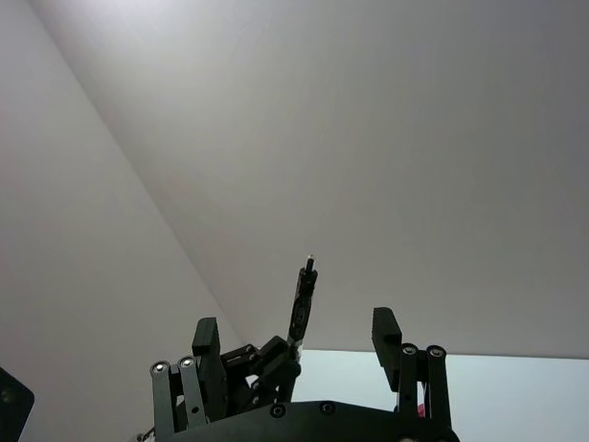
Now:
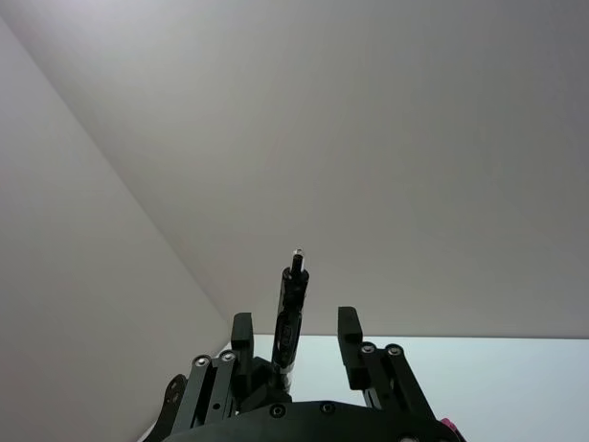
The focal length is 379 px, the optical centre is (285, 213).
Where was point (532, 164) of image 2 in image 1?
[509, 202]
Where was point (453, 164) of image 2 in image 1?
[444, 199]
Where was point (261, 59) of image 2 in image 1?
[285, 102]
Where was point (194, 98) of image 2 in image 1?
[225, 130]
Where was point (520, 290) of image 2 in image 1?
[503, 312]
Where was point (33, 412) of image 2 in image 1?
[60, 404]
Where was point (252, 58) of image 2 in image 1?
[277, 101]
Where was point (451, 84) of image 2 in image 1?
[442, 133]
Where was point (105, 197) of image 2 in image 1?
[136, 212]
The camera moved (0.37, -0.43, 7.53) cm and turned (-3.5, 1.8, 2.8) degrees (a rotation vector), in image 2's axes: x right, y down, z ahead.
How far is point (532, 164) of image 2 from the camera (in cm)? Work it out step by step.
In image 1: (509, 202)
Lens distortion: small
With the camera's turn undone = (509, 202) rotated by (3.5, -1.8, -2.8) degrees = (493, 169)
Parallax in x = 493 − 532 = -39 px
Pixels from centre = 493 − 285 = 208 px
Depth = (focal length × move right − pixels from centre × move ahead) / parallax = (379 × 0.37 − 208 × 7.53) / (-39) = (140.23 − 1566.24) / (-39) = -1426.01 / (-39) = 36.6 cm
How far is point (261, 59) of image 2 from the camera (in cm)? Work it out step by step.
In image 1: (285, 102)
Lens distortion: small
With the camera's turn undone = (285, 102) rotated by (3.5, -1.8, -2.8) degrees = (267, 77)
Parallax in y = 77 − 59 = 18 px
Pixels from centre = 77 − 213 = -136 px
Depth = (focal length × move down − pixels from centre × move ahead) / parallax = (379 × (-0.43) − (-136) × 7.53) / 18 = (-162.97 − (-1024.08)) / 18 = 861.11 / 18 = 47.8 cm
